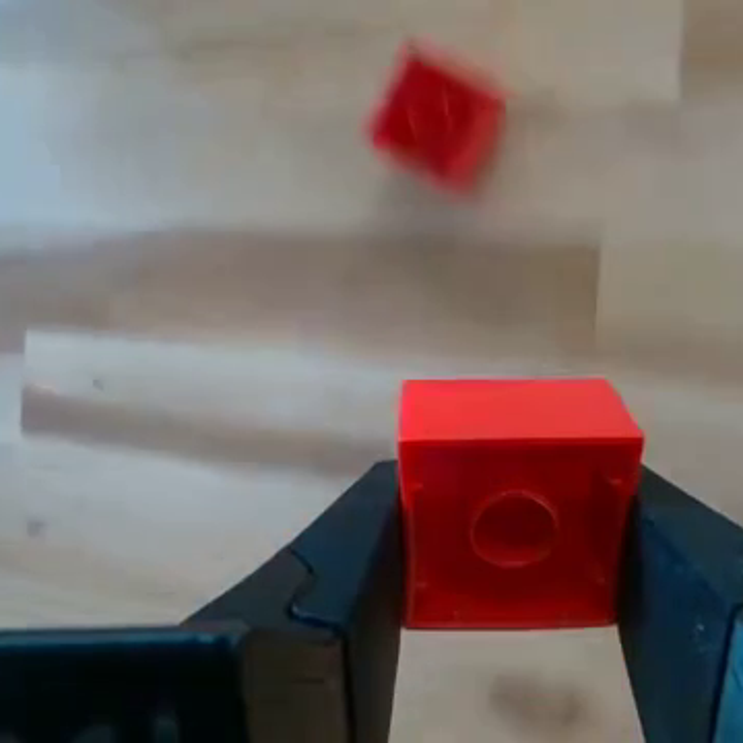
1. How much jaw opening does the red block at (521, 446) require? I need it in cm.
2.9 centimetres
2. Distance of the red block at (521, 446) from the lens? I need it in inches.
3.4 inches
